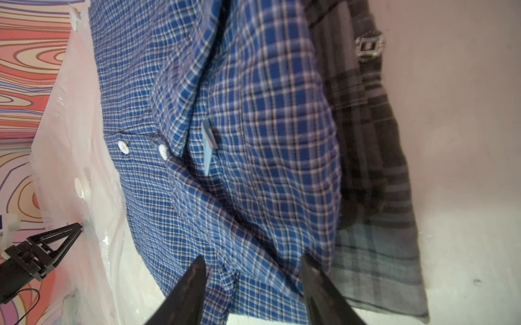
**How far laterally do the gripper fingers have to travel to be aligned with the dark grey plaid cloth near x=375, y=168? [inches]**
right by 2.5

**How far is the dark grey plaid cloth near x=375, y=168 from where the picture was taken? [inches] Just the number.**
3.8

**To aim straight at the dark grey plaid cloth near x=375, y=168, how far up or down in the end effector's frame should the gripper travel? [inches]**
up by 1.7

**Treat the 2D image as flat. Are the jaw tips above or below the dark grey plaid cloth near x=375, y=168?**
below

